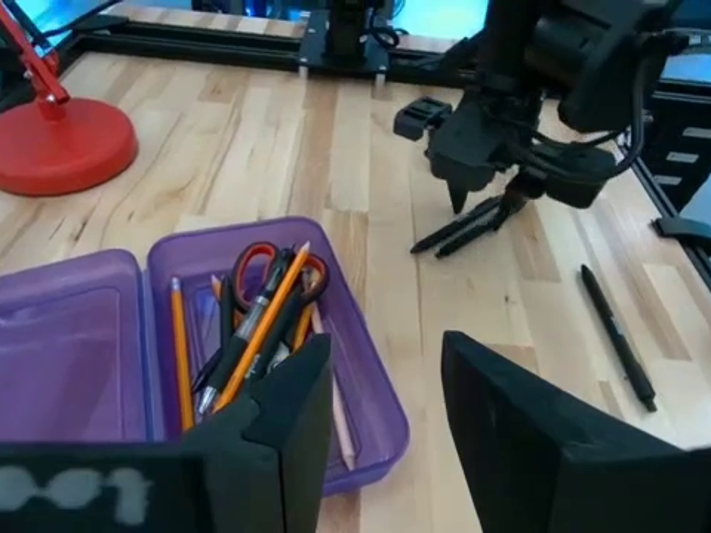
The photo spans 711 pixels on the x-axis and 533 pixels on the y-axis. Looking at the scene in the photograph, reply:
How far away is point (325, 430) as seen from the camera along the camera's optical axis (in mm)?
90

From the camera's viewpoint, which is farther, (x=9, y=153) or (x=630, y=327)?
(x=9, y=153)

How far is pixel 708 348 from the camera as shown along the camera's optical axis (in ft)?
1.303

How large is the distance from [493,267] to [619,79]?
191mm

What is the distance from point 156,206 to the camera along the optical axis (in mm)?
453

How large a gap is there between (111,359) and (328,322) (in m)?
0.156

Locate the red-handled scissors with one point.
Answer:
(259, 267)

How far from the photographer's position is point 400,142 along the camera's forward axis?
57.5cm

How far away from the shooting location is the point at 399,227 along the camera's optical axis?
1.531 ft

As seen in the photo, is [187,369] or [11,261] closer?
[187,369]

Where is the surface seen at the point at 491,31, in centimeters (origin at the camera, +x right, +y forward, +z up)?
(9.8, 34.8, 17.0)

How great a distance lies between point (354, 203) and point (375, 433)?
24.7 cm

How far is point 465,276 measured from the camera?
429 millimetres

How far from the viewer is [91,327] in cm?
34.6

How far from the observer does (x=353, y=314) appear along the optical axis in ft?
1.137

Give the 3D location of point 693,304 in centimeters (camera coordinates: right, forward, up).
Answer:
(30.5, 43.2, -3.4)

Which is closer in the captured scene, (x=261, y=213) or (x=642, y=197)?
(x=261, y=213)

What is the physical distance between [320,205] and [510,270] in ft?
0.628
